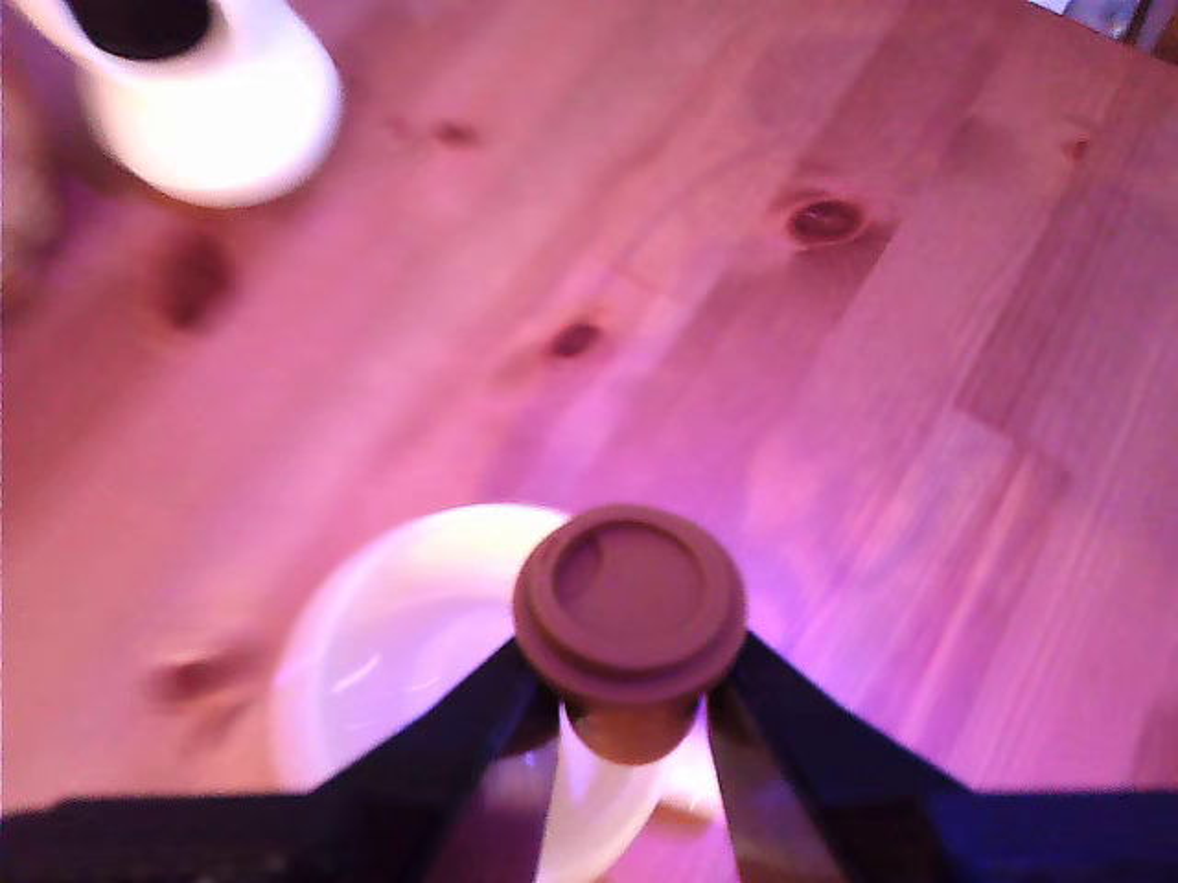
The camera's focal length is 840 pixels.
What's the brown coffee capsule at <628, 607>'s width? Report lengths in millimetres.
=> 27mm
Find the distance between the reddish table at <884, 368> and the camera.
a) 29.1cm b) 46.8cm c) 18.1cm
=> a)
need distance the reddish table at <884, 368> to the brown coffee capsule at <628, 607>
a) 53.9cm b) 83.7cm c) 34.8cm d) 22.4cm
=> d)
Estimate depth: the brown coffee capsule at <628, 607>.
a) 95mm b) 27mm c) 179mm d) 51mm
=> a)
